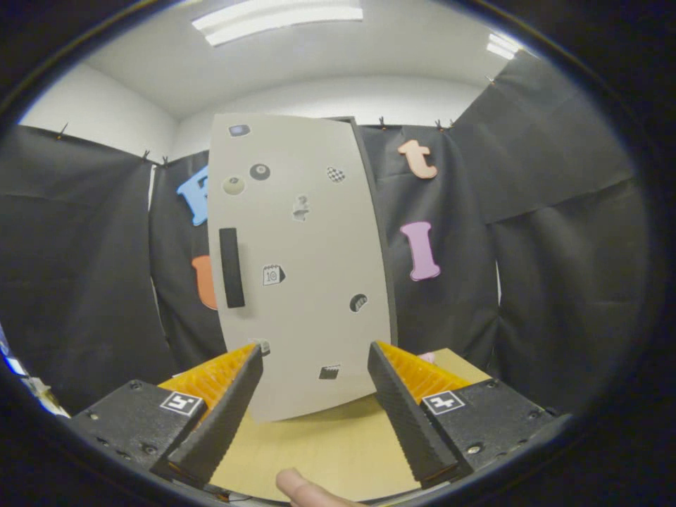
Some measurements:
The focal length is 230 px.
**Question:** what depth is the surface at column 311, row 98 at
Tell me briefly.
**Answer:** Looks like 1.59m.

**Question:** what depth is the surface at column 472, row 355 at
Tell me briefly.
**Answer:** Looks like 0.97m.

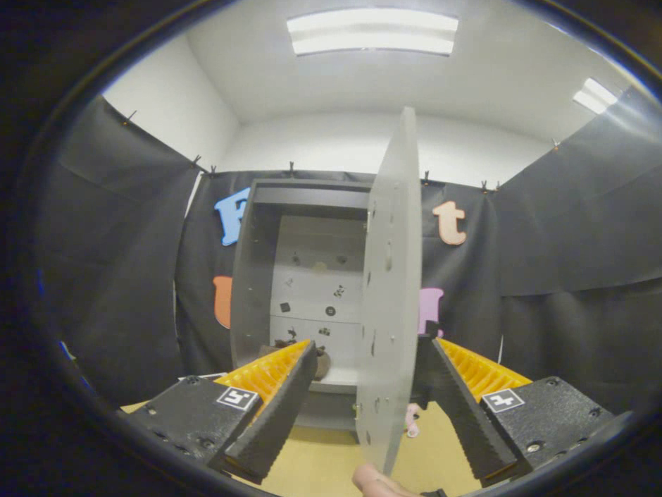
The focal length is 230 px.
**Question:** what depth is the surface at column 267, row 144 at
Tell me briefly.
**Answer:** Looks like 1.97m.

**Question:** what depth is the surface at column 564, row 216 at
Tell me briefly.
**Answer:** Looks like 0.55m.

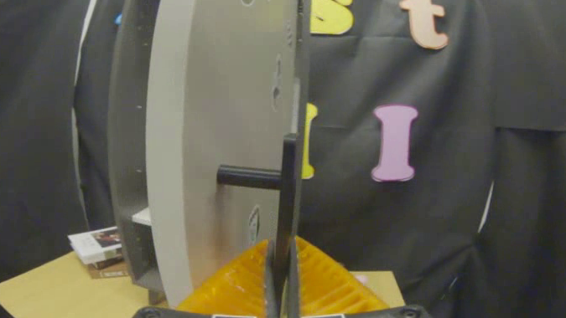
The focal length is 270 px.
**Question:** what depth is the surface at column 402, row 148 at
Tell me briefly.
**Answer:** Looks like 0.90m.

**Question:** what depth is the surface at column 356, row 32 at
Tell me briefly.
**Answer:** Looks like 0.88m.

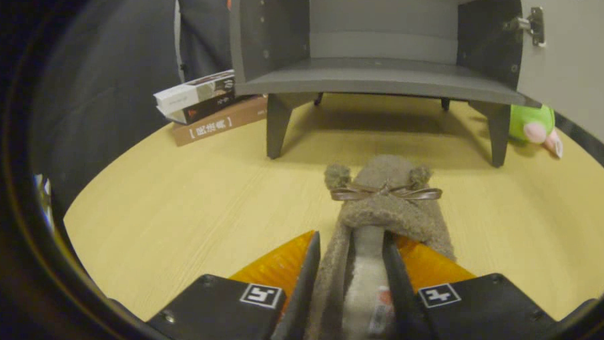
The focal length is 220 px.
**Question:** what depth is the surface at column 279, row 270 at
Tell me briefly.
**Answer:** Looks like 0.10m.

**Question:** what depth is the surface at column 327, row 23 at
Tell me briefly.
**Answer:** Looks like 0.36m.

